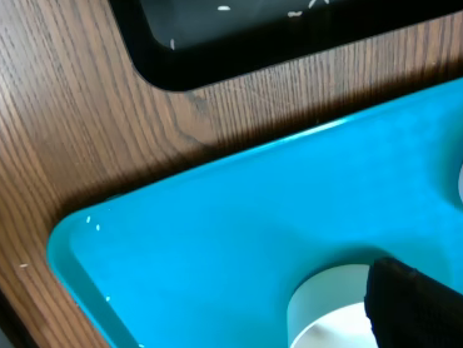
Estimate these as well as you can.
Q1. Find the depth of the teal tray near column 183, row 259. Give it in m.
A1. around 0.329 m

Q2. What's the horizontal offset of the teal tray from the tool tip in this view? Give it in m.
A2. right: 0.007 m

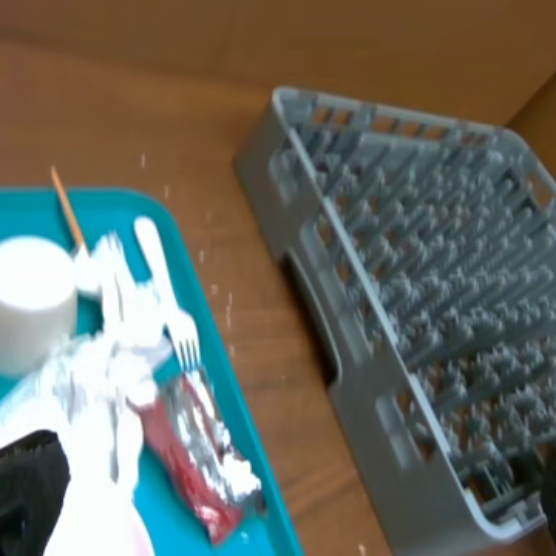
Q3. Find the depth of the teal tray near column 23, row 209. Give it in m.
A3. around 0.439 m

Q4. What's the horizontal offset of the teal tray from the tool tip in this view? Give it in m.
A4. left: 0.248 m

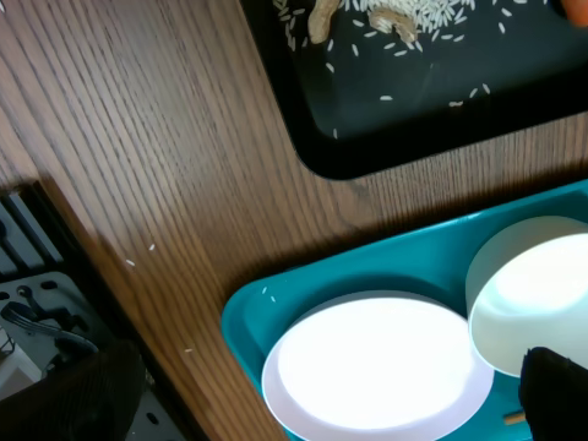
Q5. Find the depth of the teal tray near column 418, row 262. Give it in m.
A5. around 0.289 m

Q6. What's the horizontal offset of the teal tray from the tool tip in this view? Give it in m.
A6. right: 0.062 m

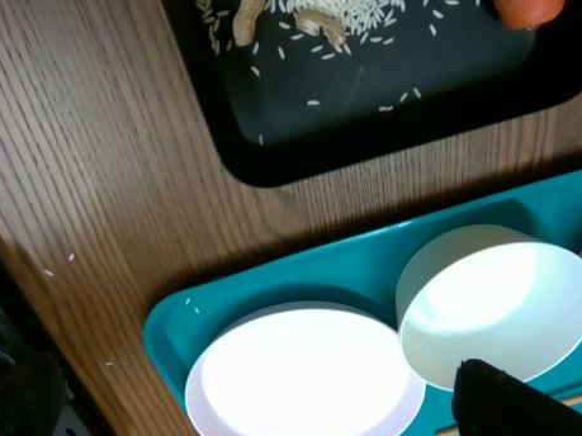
Q7. Find the depth of the thin wooden stick near column 445, row 432. Give it in m.
A7. around 0.374 m

Q8. What's the horizontal offset of the thin wooden stick near column 445, row 432 from the tool tip in this view? Give it in m.
A8. right: 0.170 m

